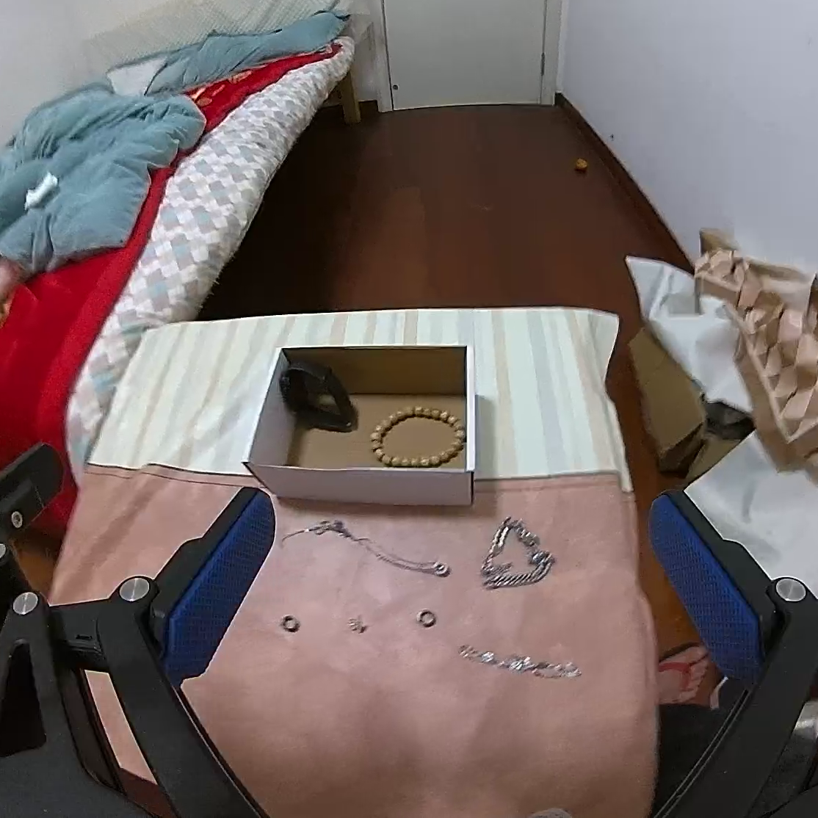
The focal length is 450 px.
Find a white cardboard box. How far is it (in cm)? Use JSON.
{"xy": [446, 385], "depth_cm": 43.0}
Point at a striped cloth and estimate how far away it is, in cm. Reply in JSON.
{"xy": [192, 388], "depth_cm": 45.4}
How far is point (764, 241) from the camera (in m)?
0.79
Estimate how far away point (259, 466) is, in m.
0.32
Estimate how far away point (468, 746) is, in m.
0.24
